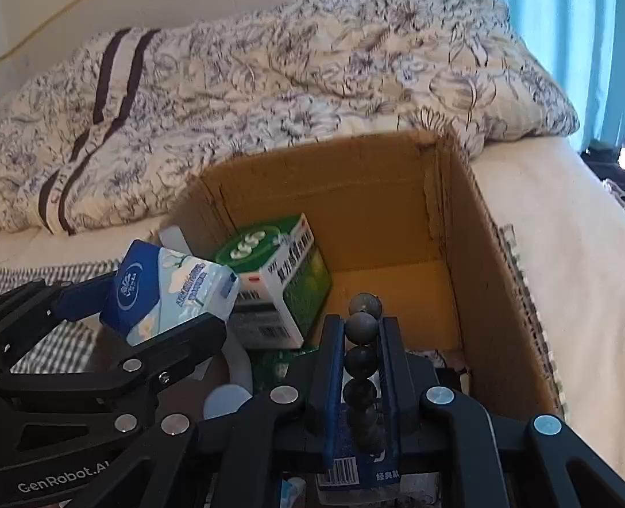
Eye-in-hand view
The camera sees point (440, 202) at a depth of 287 millimeters.
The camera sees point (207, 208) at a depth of 306 millimeters.
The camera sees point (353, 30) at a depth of 569 millimeters.
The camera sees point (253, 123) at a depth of 554 millimeters.
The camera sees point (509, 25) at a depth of 517 millimeters.
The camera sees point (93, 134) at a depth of 760 millimeters.
